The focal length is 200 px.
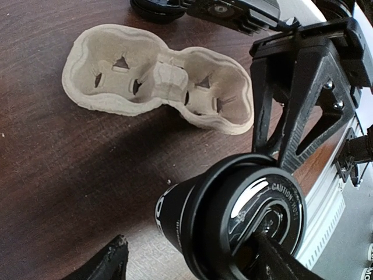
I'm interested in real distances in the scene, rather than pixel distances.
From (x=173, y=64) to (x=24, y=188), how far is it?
0.208 m

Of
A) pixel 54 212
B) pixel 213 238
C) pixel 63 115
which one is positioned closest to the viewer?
pixel 213 238

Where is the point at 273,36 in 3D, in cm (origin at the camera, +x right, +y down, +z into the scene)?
(6.6, -8.8, 13.2)

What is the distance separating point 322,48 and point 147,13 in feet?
0.779

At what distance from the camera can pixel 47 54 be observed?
180 millimetres

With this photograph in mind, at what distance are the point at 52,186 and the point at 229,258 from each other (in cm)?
17.3

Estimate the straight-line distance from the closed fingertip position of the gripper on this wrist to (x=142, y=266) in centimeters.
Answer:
12.1

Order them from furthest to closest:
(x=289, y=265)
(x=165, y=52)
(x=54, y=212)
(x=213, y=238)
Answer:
(x=165, y=52), (x=54, y=212), (x=213, y=238), (x=289, y=265)

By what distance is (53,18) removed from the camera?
0.621 feet

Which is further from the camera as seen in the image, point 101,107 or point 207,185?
point 101,107

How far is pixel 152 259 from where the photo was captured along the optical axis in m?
0.180

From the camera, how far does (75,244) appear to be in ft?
0.504

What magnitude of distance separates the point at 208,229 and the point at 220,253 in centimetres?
1.3

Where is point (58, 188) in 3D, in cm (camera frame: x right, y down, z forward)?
(-13.1, 4.2, 16.0)

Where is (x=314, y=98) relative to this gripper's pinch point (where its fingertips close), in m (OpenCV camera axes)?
(0.071, -0.081, 0.005)

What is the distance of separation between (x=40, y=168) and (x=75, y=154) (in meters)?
0.042

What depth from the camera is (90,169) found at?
0.178 metres

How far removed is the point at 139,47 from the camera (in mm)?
197

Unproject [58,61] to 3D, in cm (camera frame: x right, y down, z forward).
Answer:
(-16.0, -10.2, 18.5)

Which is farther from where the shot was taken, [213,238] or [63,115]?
[63,115]

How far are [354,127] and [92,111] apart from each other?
71.0cm

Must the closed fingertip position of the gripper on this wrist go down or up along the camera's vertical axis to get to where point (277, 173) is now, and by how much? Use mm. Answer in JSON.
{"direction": "up", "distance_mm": 38}

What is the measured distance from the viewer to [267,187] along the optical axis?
3.88 inches

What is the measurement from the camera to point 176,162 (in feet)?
0.715

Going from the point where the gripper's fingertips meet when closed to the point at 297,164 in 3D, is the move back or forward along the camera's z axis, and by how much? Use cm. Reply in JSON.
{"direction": "forward", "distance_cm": 2.3}

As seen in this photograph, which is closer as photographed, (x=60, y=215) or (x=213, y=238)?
(x=213, y=238)

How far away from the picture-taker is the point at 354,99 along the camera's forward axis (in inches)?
4.21
